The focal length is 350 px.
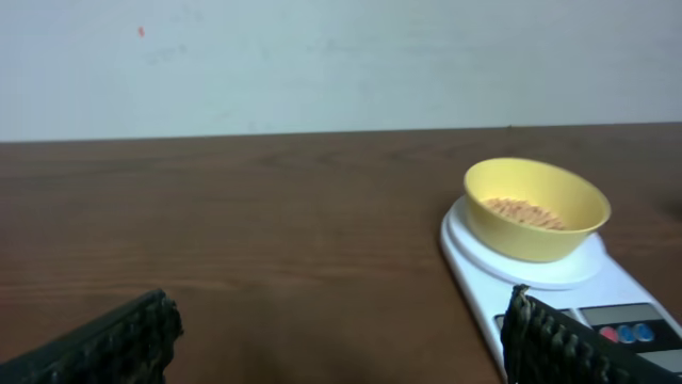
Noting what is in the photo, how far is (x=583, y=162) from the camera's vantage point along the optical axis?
1.801 feet

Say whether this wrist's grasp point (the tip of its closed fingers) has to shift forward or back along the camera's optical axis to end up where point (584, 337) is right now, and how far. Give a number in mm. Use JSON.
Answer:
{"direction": "back", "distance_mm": 25}

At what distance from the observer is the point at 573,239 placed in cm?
27.2

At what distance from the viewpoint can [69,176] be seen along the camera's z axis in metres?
0.464

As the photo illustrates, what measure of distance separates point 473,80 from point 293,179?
14.53 inches

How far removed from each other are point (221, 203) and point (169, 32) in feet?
0.917

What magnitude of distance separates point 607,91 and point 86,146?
3.031 feet

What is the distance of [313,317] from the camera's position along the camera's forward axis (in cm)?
28.9

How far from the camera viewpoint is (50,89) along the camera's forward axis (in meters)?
0.520

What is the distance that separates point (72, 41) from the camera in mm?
492

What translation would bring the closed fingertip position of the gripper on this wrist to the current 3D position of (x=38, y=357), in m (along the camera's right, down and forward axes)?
(-0.052, -0.005, -0.036)

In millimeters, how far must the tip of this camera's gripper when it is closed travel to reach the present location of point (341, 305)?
215

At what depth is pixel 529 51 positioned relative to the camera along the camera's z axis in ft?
1.939

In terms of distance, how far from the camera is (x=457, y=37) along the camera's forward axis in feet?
1.848

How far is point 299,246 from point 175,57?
0.371 m

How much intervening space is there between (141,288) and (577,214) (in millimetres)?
404

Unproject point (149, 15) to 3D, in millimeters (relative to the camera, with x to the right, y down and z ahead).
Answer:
(-277, -252, 488)

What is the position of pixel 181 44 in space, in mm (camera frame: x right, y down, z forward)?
(-243, -221, 513)

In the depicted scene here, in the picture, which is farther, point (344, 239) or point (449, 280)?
point (344, 239)

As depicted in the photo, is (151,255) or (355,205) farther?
(355,205)

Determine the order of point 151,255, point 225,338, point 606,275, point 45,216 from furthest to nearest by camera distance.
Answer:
point 45,216, point 151,255, point 606,275, point 225,338

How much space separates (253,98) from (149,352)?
1.744ft

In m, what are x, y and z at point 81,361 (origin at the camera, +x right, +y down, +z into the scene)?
(-0.049, 0.032, 0.064)

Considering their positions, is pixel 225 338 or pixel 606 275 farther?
pixel 606 275

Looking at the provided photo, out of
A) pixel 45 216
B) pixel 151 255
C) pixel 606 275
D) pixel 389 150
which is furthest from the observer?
pixel 389 150

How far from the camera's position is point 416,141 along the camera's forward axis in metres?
0.598

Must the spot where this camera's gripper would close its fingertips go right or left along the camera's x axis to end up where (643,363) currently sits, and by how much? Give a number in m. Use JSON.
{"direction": "right", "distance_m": 0.055}
